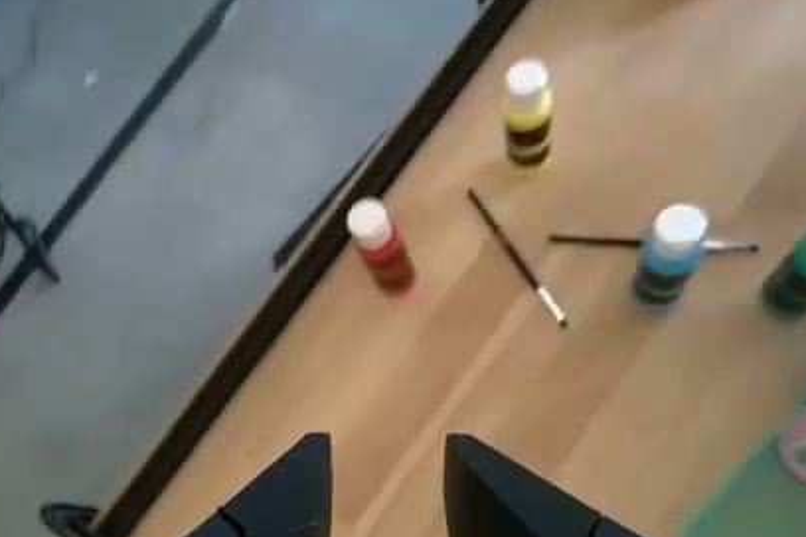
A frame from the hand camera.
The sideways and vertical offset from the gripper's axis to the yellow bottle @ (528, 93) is 12.6 cm to the right and 7.2 cm up.
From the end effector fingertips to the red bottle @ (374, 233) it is 34.1 cm.
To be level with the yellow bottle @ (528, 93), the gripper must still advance 36.9 cm.
